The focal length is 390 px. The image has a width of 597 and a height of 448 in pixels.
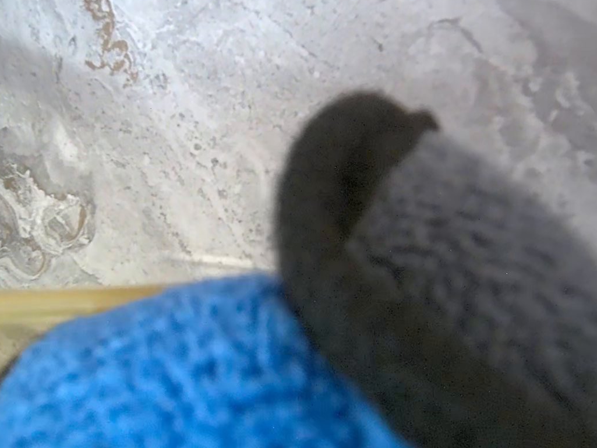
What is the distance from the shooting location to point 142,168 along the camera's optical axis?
0.132 m

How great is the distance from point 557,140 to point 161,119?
0.111 m

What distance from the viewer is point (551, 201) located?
0.100m

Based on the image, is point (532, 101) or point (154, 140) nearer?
point (532, 101)

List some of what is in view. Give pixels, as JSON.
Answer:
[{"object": "blue-and-grey cloth", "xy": [169, 416]}]

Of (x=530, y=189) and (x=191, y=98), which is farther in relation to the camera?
(x=191, y=98)

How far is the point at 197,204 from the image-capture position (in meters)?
0.126

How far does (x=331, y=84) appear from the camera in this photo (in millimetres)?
114

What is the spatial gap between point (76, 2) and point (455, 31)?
5.45 inches

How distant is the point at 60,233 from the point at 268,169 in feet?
0.298

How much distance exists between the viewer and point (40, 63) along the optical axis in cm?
14.8

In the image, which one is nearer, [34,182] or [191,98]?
[191,98]

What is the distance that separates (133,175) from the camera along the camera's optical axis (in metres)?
0.133

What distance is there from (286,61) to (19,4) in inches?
5.18

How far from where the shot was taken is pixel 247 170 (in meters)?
0.121

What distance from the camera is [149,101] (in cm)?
13.2

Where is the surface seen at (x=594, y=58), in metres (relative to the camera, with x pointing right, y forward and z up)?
(0.064, 0.098, 0.034)

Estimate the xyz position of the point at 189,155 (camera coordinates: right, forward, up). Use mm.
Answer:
(-37, 127, 21)
